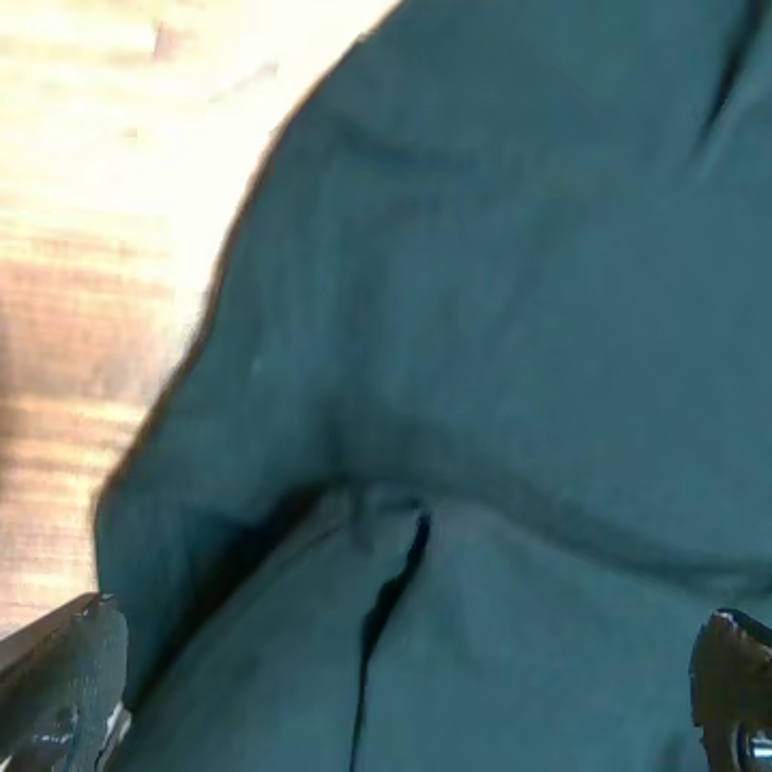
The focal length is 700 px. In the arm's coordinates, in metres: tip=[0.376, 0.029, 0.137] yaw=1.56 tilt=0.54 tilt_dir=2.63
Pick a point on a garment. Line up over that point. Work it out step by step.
Garment: at (704, 361)
Going straight down, the gripper lands at: (290, 492)
Gap right in the picture ≈ 0.164 m
Gap up in the picture ≈ 0.048 m
Picture right, in the arm's axes = (cos(yaw), sin(yaw)) = (cos(1.56), sin(1.56)) = (0.011, 1.000)
Picture up, in the arm's axes = (-sin(yaw), cos(yaw)) = (-1.000, 0.011)
Move = gap right × picture right + gap up × picture up = 0.164 × (0.011, 1.000) + 0.048 × (-1.000, 0.011) = (-0.046, 0.165) m
Target = tip + move = (0.376, 0.029) + (-0.046, 0.165) = (0.330, 0.194) m
Length of the move = √((-0.046)² + 0.165²) = 0.171 m
Lined up to begin with (within 0.02 m)? 0.171 ≥ 0.02, so no
